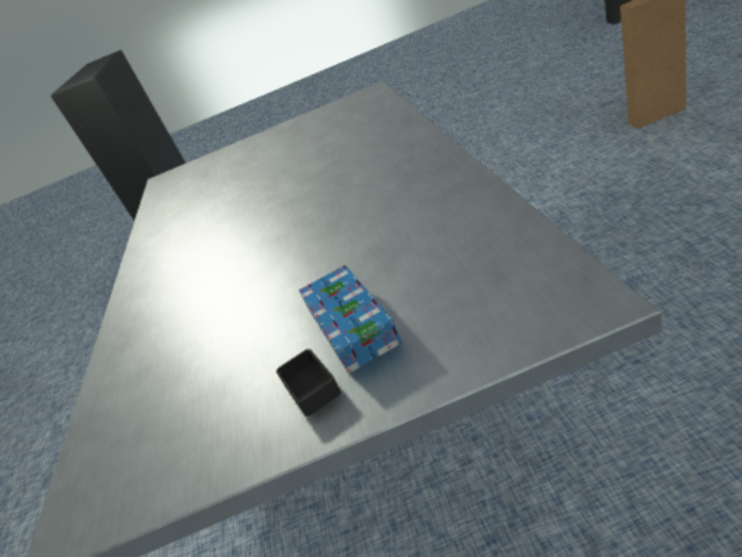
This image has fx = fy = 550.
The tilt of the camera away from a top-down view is 57 deg.
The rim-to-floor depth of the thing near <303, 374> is 2.0 centimetres.
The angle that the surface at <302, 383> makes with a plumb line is 90 deg.
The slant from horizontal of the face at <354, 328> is 0 deg.
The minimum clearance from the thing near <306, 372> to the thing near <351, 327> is 1.7 centimetres.
